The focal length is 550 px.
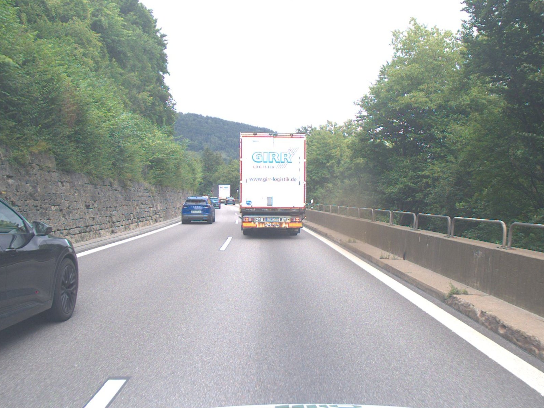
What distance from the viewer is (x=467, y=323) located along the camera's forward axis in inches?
272

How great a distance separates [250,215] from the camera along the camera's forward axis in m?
21.3

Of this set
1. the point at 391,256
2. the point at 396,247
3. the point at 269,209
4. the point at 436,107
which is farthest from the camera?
the point at 436,107

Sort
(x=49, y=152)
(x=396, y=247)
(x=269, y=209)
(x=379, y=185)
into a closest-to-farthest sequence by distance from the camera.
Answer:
(x=396, y=247) → (x=49, y=152) → (x=269, y=209) → (x=379, y=185)

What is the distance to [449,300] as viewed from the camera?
8295mm

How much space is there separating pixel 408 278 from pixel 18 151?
10.7 m

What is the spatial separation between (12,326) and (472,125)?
78.0 feet

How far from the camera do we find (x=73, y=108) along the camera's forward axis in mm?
18453

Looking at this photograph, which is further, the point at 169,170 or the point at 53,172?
the point at 169,170

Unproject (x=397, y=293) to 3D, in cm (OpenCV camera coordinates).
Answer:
(209, 142, 908)

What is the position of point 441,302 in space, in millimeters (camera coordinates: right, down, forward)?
(2590, 1436, 8296)

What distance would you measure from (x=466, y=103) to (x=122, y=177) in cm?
1753

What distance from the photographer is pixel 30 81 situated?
15.1m

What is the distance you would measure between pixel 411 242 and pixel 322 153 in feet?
173

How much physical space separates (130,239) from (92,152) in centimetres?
375

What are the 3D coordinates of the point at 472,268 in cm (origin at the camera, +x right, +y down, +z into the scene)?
(345, 106, 934)

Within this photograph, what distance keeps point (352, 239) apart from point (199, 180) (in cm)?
6305

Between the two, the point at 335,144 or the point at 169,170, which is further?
the point at 335,144

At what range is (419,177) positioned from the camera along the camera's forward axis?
1198 inches

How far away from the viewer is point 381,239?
1632 cm

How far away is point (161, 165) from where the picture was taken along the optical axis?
3614cm

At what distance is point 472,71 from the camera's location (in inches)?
750

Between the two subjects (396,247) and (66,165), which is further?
(66,165)
